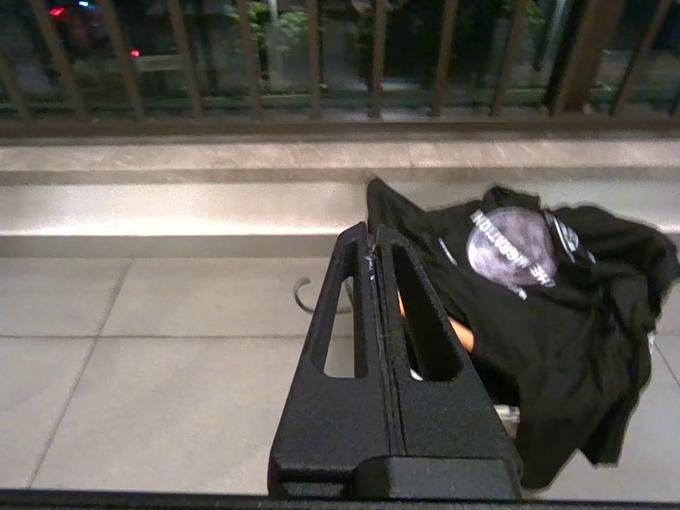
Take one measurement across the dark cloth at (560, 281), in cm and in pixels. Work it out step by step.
Actual size ≈ 27.5 cm
Opposite edges: (474, 333), (651, 228)
Apparent size = √((651 − 474)² + (333 − 228)²) = 206 px
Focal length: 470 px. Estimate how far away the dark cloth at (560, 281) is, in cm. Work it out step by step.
Depth = focal length × actual size / apparent size = 470 × 27.5 / 206 = 62.7 cm
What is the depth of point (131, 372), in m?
0.927
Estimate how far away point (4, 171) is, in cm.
96.6
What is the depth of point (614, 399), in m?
0.514
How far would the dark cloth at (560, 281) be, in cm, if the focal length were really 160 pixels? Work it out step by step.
Depth = focal length × actual size / apparent size = 160 × 27.5 / 206 = 21.4 cm
